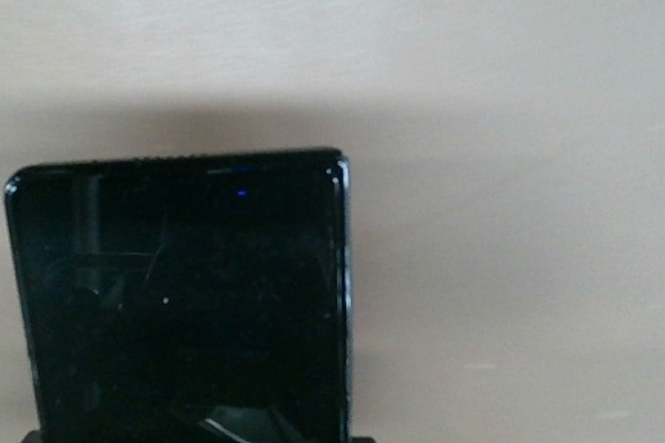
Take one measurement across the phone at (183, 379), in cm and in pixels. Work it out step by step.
Actual size ≈ 6.9 cm
Opposite edges: (36, 382), (348, 377)
Size in pixels = √((348 − 36)² + (382 − 377)²) = 312 px
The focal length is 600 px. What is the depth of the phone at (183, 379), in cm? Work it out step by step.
Depth = focal length × actual size / size in pixels = 600 × 6.9 / 312 = 13.3 cm
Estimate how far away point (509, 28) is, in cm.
18.4
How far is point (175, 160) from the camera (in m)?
0.120
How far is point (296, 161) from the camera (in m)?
0.117
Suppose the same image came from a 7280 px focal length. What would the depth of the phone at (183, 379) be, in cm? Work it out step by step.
Depth = focal length × actual size / size in pixels = 7280 × 6.9 / 312 = 161.0 cm
